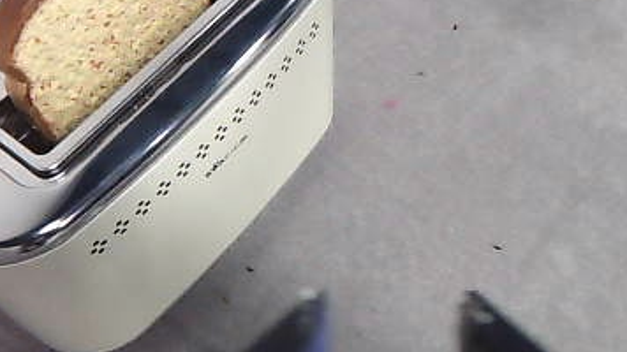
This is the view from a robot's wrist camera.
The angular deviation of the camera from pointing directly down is 27 degrees.
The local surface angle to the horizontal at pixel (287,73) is 90 degrees.
